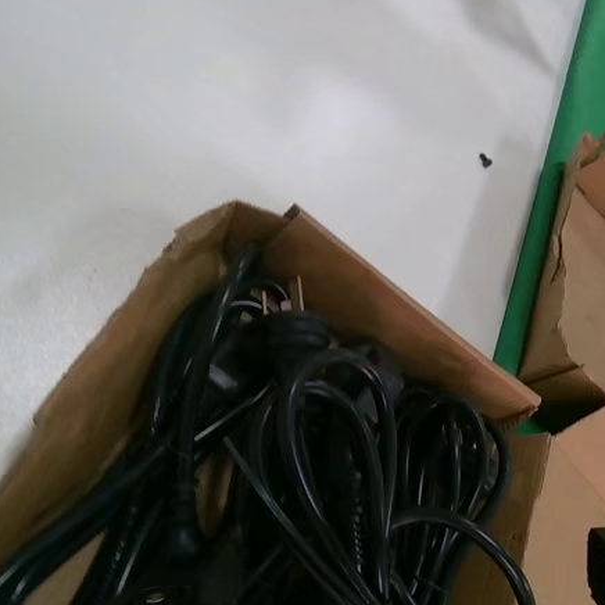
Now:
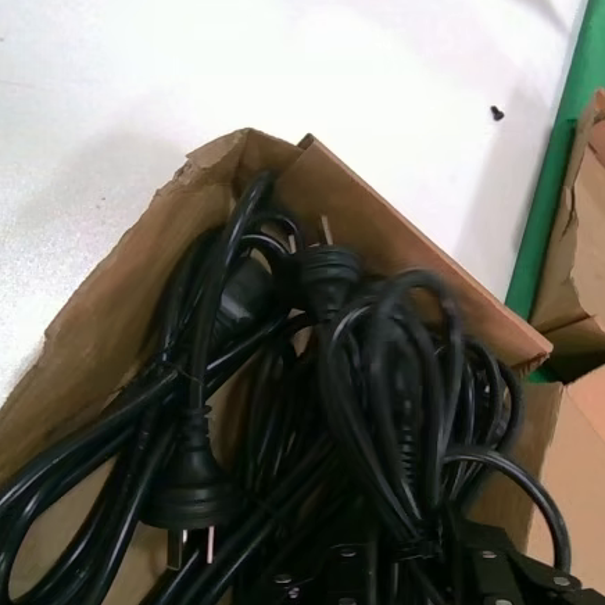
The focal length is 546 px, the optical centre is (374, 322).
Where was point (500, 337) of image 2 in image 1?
[487, 391]
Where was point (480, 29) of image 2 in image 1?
[468, 78]
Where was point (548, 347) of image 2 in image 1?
[536, 400]
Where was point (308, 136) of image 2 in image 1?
[294, 207]
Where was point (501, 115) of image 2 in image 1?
[490, 162]
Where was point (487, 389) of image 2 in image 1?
[474, 445]
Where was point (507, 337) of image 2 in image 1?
[494, 391]
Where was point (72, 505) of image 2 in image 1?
[61, 582]
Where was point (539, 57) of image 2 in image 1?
[526, 102]
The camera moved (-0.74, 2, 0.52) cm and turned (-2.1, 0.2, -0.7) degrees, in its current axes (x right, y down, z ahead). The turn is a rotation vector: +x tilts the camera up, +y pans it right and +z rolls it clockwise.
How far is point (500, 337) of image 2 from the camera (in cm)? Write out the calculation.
In image 1: (487, 391)
Lens distortion: small
With the camera's turn undone = (487, 391) rotated by (2.1, -0.2, 0.7) degrees = (484, 372)
Shift in y = 372 - 337 = 35 px
Pixels from centre = 372 - 322 = 50 px
Depth = (focal length * move down - pixels from centre * move ahead) / shift = (546 * 2 - 50 * 0.52) / 35 = (1092 - 26) / 35 = 1066 / 35 = 30.5 cm
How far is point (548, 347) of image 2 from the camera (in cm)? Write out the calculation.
In image 1: (536, 400)
Lens distortion: small
With the camera's turn undone = (536, 400) rotated by (2.1, -0.2, 0.7) degrees = (532, 382)
Shift in y = 382 - 347 = 35 px
Pixels from centre = 382 - 322 = 60 px
Depth = (focal length * move down - pixels from centre * move ahead) / shift = (546 * 2 - 60 * 0.52) / 35 = (1092 - 31.2) / 35 = 1060.8 / 35 = 30.3 cm
